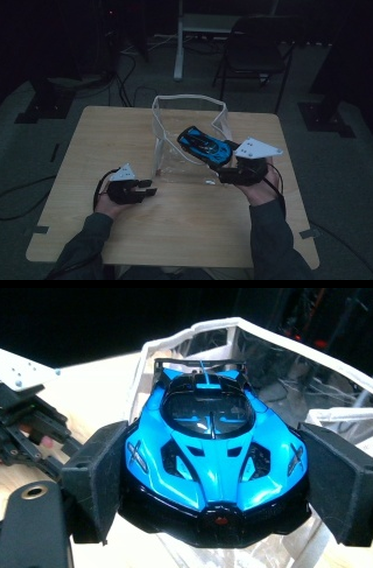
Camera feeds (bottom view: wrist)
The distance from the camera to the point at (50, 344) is 109.8 cm.
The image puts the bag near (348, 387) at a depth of 26.1 cm.
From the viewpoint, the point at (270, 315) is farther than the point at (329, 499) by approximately 142.1 cm.
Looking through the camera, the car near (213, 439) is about 8.4 cm away.
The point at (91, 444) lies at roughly 7.7 cm from the camera.
